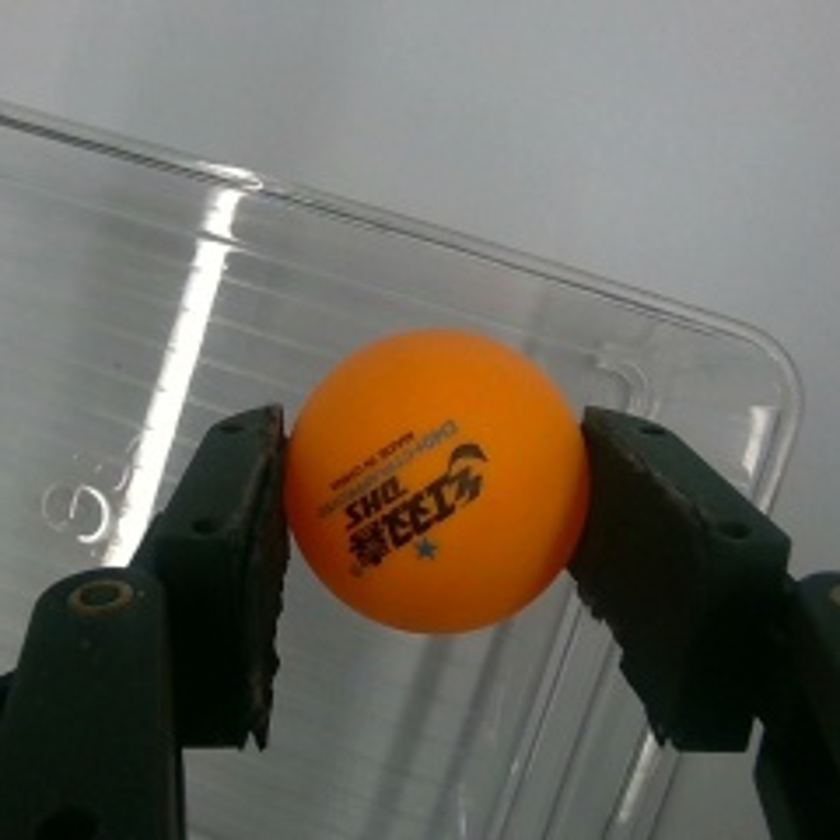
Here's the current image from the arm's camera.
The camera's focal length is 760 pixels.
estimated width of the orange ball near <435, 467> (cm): 3.4
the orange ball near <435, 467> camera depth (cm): 7.7
